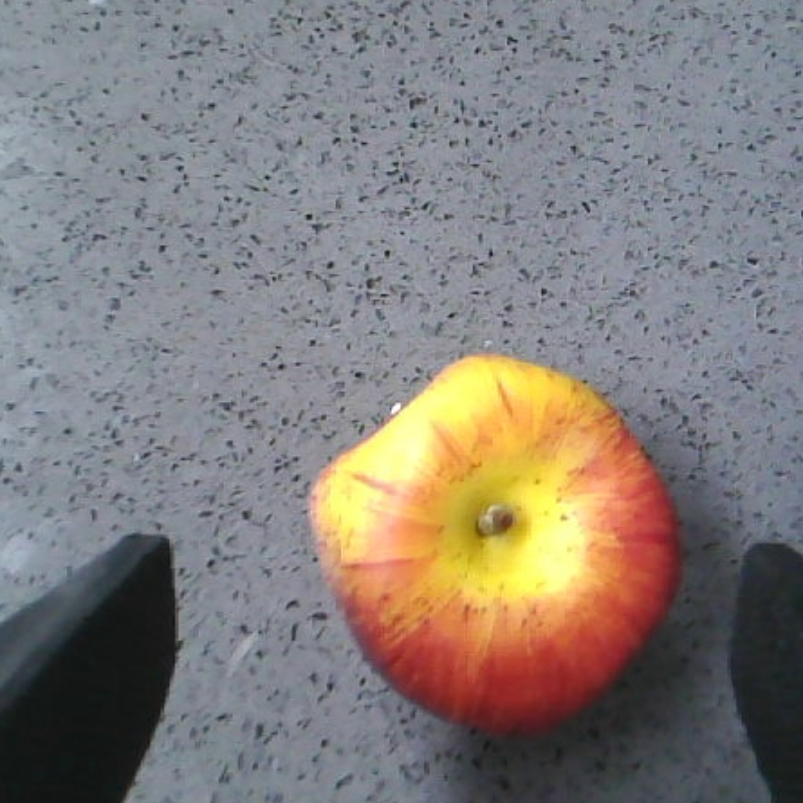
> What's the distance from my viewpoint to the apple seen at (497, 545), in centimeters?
15.6 centimeters.
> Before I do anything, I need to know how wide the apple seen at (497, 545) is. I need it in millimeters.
60 millimeters.
